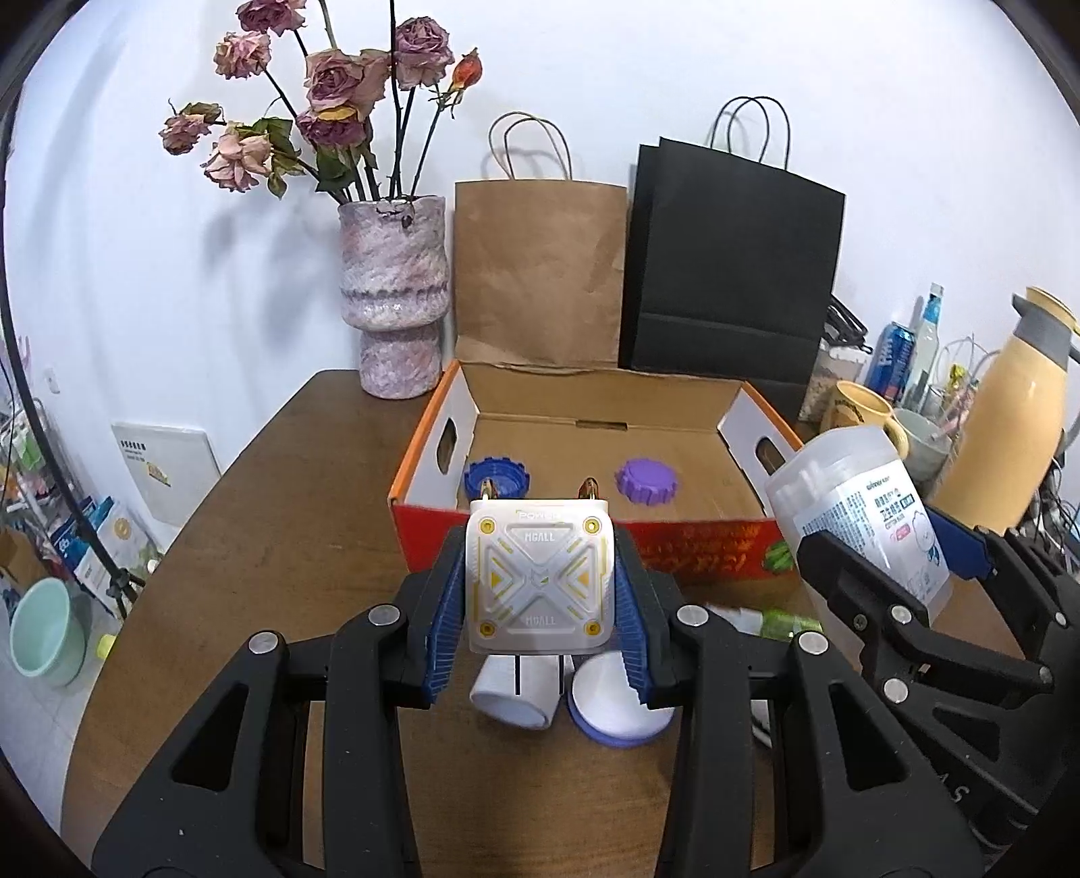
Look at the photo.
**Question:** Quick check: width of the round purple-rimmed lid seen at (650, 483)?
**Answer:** Approximately 2.2 inches.

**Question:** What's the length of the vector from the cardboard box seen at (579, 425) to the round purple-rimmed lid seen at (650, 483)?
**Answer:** Approximately 5.1 inches.

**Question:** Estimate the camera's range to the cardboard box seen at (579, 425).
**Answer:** Approximately 18.1 inches.

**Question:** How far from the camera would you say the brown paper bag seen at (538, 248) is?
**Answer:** Approximately 17.5 inches.

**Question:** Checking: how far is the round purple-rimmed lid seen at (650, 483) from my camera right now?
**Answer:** Approximately 13.8 inches.

